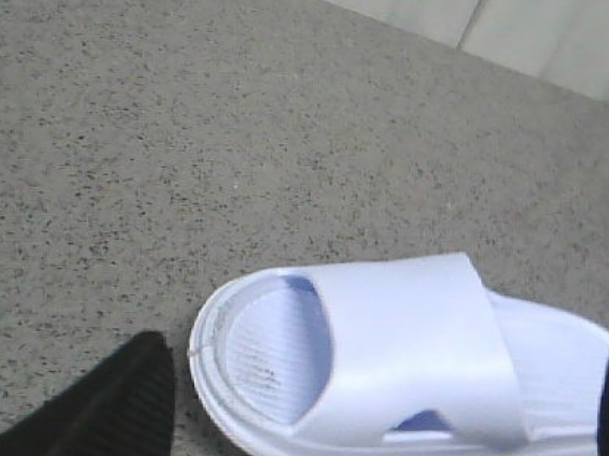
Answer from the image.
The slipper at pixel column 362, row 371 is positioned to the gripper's left.
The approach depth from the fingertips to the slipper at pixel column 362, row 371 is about 13.7 centimetres.
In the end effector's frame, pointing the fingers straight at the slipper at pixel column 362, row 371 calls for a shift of 1.0 centimetres to the left and 9.3 centimetres down.
